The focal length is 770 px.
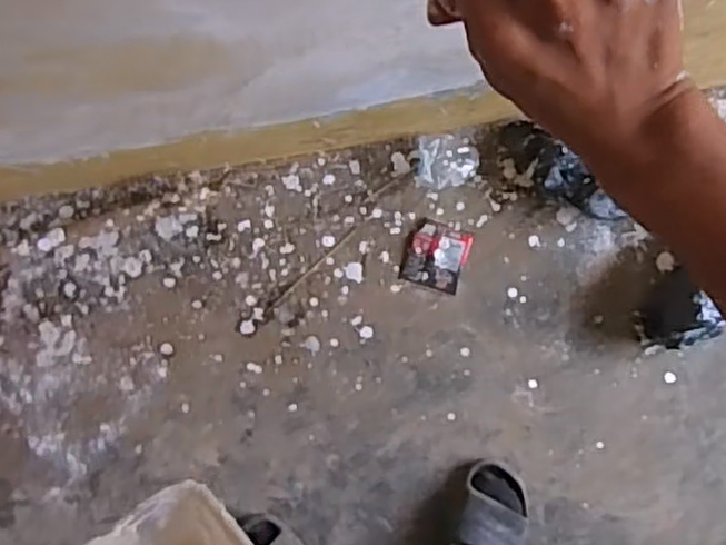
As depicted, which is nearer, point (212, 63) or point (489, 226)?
point (212, 63)

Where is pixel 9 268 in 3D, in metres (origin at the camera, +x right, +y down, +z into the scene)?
(-0.502, -0.007, 1.163)

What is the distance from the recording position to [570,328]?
1.122m

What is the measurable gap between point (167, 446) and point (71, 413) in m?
0.146

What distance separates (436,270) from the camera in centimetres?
112.9

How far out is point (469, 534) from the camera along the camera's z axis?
107.6cm

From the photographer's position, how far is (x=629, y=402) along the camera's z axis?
3.697ft

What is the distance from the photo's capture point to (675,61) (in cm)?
31.4

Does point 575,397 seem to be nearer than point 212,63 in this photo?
No

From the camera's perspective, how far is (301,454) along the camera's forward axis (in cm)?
115.2

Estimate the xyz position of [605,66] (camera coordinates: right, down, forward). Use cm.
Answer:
(9.9, -8.4, 30.4)

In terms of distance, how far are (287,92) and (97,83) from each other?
0.611 feet

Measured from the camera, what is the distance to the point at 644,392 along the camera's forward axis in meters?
1.127

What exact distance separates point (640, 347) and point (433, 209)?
373 millimetres

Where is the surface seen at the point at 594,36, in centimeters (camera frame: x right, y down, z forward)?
(9.2, -9.3, 29.4)

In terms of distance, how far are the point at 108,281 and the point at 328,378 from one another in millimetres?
347

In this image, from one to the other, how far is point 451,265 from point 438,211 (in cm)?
8.1

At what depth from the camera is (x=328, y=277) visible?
1.144 meters

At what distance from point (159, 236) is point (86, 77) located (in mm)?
537

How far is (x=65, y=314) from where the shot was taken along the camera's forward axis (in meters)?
1.161
